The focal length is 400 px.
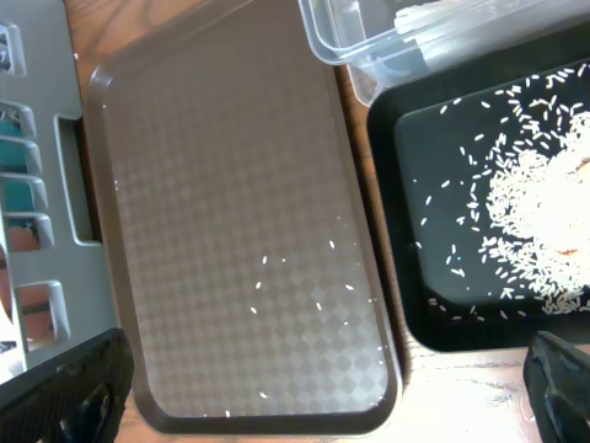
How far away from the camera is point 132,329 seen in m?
0.448

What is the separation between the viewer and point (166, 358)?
1.414ft

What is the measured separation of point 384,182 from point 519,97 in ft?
0.371

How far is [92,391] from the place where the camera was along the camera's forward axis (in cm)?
8.5

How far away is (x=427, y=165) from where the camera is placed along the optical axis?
30.4cm

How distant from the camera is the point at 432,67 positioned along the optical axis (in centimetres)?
27.4

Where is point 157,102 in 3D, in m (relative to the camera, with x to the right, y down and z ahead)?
(-0.145, -0.126, 0.434)

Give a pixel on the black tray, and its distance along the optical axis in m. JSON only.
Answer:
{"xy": [419, 295], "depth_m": 0.306}

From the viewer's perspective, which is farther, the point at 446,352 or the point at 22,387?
the point at 446,352

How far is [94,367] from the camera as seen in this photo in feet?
0.277

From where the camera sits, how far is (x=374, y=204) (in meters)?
0.324

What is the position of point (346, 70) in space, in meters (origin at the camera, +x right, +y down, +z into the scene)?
(0.044, -0.127, 0.334)

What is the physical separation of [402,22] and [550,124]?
0.430 feet

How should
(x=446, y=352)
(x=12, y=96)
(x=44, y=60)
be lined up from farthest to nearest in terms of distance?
(x=44, y=60), (x=12, y=96), (x=446, y=352)

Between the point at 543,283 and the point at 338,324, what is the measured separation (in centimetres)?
16.1

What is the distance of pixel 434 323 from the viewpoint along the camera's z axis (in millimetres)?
303

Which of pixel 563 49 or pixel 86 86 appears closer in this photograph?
pixel 563 49

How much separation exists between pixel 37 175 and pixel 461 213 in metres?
0.419
